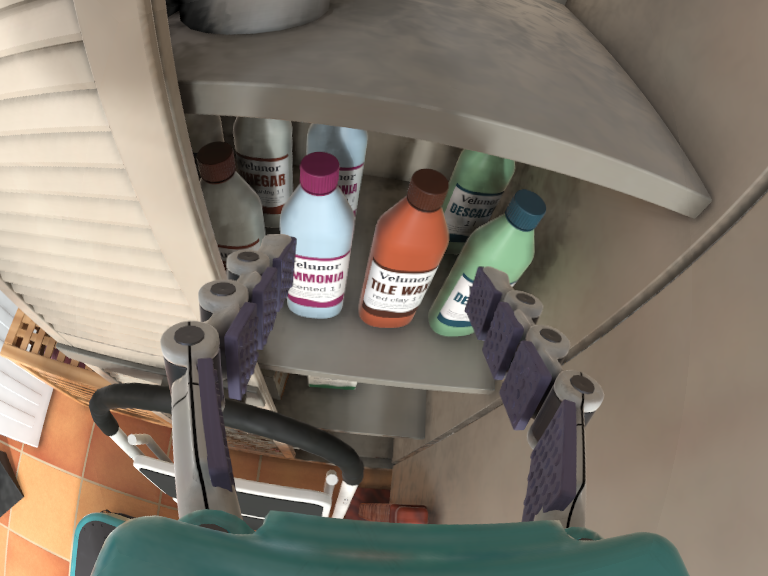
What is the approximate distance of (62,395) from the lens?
115.5 centimetres

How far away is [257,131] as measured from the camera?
453mm

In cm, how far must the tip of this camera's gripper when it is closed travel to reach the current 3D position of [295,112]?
10.5

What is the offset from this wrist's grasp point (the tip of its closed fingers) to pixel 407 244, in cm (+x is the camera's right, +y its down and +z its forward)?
(2.3, -4.5, 24.4)

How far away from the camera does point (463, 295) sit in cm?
46.6

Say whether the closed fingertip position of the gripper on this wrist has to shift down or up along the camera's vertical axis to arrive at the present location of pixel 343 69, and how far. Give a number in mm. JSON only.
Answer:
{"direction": "up", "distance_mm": 116}

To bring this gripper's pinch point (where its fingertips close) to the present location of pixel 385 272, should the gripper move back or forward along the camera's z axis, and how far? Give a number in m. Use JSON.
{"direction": "forward", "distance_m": 0.286}

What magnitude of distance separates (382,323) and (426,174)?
0.245m

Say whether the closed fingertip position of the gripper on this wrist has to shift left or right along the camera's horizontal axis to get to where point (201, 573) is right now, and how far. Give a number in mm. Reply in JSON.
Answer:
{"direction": "left", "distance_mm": 20}

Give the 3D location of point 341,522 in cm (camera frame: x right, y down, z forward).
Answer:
(-0.6, 3.1, 4.5)

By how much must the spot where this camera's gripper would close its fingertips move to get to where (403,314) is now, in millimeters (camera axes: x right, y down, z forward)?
(25, 34, 371)

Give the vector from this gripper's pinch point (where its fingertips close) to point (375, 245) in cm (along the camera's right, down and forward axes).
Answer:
(-1.0, -4.7, 26.8)

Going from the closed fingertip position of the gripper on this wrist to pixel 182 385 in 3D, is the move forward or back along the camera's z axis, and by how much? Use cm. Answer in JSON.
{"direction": "back", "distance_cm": 7.1}

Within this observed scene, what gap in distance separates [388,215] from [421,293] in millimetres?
128

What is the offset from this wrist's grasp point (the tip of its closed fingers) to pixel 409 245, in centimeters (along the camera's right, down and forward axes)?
(2.5, -4.4, 24.4)

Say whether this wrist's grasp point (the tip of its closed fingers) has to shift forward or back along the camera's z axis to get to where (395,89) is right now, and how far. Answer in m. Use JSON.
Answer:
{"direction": "forward", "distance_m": 0.029}

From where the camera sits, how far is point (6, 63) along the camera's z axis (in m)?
0.106

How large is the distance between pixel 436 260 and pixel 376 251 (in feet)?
0.216

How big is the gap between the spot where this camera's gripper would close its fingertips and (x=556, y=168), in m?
0.127

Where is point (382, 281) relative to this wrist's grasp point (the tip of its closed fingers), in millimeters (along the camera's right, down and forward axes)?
(-2, -9, 302)
